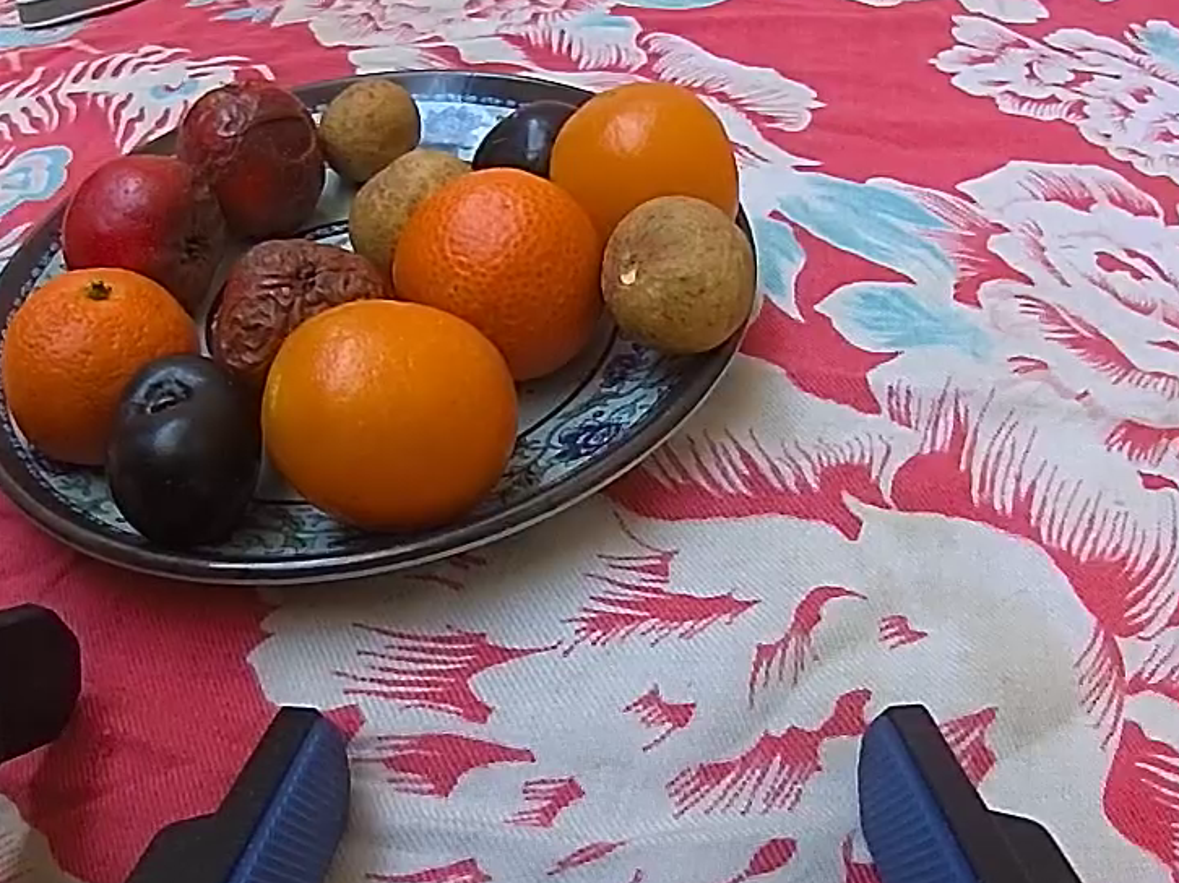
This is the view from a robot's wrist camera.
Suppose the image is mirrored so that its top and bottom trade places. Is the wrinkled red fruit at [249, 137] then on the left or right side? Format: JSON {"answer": "left"}
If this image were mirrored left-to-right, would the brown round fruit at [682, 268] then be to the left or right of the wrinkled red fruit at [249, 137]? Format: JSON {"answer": "left"}
